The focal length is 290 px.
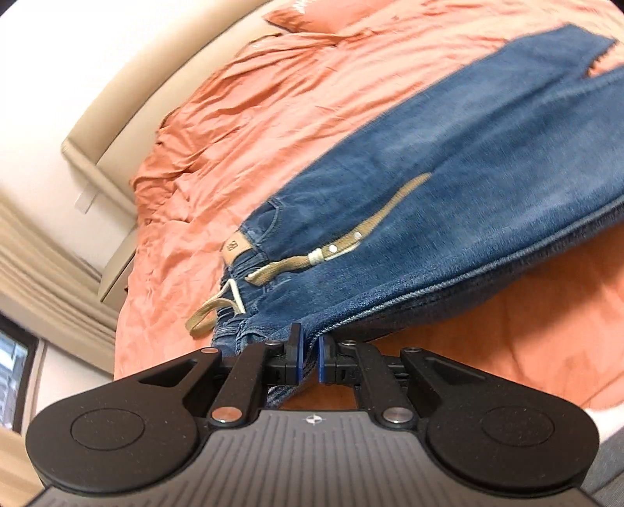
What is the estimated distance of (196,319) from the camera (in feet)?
1.117

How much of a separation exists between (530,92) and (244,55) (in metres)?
0.980

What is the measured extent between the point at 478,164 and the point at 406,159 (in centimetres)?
10.3

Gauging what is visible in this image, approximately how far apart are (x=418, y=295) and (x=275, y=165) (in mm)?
434

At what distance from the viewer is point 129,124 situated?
103.6 centimetres

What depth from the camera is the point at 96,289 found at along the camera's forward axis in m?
1.248

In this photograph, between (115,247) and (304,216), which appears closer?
(304,216)

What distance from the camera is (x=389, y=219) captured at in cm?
25.7

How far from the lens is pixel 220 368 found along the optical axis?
3.48 inches

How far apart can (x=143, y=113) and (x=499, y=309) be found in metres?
1.435

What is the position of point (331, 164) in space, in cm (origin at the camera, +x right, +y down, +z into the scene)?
(2.7, -14.1, 41.8)

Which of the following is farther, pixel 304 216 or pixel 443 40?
pixel 443 40

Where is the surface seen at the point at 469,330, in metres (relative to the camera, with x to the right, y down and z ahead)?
(0.115, 0.052, 0.187)

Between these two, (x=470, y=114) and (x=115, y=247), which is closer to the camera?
(x=470, y=114)

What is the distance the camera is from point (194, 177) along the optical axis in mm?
800

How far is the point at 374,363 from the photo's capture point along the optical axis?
87 millimetres

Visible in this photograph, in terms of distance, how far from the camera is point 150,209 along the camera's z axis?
0.971 metres

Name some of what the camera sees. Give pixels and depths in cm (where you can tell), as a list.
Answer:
- beige headboard (129,90): 96.2 cm
- orange bedspread (272,129): 64.8 cm
- tan drawstring (351,238)
